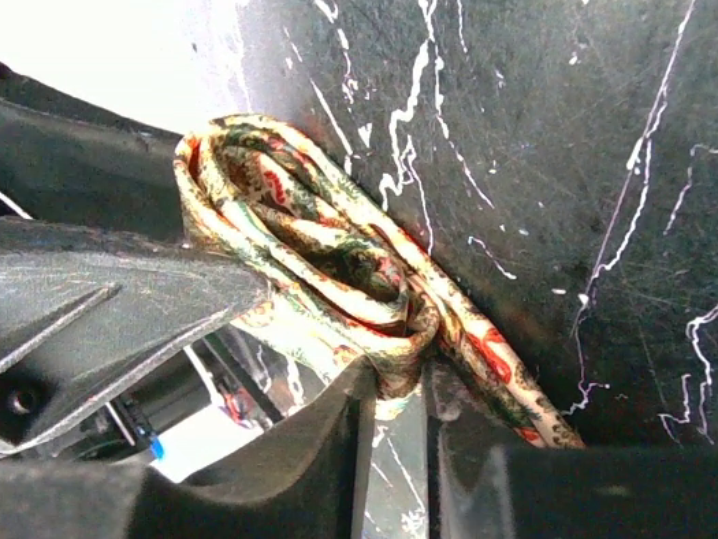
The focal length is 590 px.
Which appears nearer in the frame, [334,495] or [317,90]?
[334,495]

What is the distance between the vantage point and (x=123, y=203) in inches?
6.92

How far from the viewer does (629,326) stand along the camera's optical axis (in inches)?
3.68

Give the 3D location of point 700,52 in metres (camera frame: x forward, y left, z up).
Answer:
(0.065, -0.039, 0.025)

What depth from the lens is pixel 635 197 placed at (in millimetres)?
82

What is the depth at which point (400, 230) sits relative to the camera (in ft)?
0.46

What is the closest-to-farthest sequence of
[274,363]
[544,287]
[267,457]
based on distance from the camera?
[267,457]
[544,287]
[274,363]

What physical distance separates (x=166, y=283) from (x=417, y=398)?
0.08m

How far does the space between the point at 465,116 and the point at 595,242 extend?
0.03 meters

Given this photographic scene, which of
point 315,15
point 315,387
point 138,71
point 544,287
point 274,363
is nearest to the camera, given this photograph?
point 544,287

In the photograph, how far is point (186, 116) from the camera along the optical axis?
231 millimetres

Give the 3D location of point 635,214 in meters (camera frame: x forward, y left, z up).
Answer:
(0.083, -0.040, 0.008)

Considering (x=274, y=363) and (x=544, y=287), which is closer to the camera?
(x=544, y=287)

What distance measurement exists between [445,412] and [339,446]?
0.061 feet

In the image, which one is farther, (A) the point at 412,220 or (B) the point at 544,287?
(A) the point at 412,220

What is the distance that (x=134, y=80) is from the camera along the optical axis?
264mm

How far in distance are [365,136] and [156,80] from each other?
0.14 metres

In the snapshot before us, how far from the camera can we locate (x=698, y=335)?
8.3 centimetres

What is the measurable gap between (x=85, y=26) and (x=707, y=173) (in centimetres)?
28.9

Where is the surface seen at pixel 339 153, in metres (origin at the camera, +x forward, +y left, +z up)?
(0.147, 0.004, 0.028)

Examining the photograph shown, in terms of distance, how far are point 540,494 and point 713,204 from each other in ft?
0.19

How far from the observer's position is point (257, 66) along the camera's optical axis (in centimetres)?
16.1

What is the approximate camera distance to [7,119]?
16.4 cm
